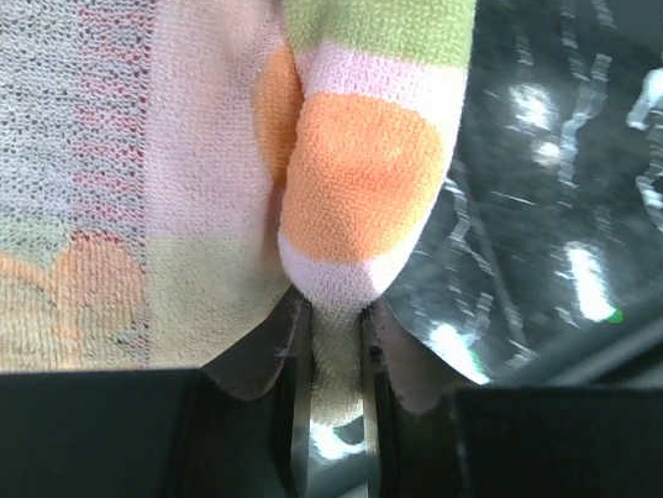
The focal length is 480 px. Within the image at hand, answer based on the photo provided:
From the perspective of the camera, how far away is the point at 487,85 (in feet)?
0.48

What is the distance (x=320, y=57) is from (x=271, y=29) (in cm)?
1.7

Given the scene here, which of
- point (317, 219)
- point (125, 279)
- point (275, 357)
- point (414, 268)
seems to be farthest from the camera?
point (414, 268)

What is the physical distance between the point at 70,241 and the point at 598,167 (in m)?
0.17

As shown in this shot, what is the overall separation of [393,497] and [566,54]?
0.14 m

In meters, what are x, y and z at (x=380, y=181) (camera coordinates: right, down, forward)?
(0.011, -0.016, 0.110)

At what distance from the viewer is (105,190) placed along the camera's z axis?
0.13 meters

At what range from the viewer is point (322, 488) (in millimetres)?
199

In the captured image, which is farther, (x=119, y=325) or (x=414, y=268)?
(x=414, y=268)

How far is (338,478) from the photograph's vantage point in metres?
0.20

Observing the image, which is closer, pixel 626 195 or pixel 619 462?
pixel 619 462

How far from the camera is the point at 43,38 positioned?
11.4 centimetres

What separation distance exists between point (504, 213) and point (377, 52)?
8.6 centimetres

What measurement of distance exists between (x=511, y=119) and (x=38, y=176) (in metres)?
0.14

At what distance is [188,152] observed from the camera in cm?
12.5

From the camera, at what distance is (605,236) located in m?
0.18

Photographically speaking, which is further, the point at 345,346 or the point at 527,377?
the point at 527,377

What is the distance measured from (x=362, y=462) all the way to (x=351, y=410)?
0.251ft

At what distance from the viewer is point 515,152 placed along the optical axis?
15.6cm

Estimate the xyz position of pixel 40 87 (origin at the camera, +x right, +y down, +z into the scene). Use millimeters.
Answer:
(-71, -40, 117)

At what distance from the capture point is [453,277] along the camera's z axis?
171 millimetres

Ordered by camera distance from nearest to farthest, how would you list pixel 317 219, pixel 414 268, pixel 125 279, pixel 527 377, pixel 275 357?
pixel 275 357, pixel 317 219, pixel 125 279, pixel 414 268, pixel 527 377

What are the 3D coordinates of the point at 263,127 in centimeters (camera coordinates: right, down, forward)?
(-1.7, -3.1, 12.2)
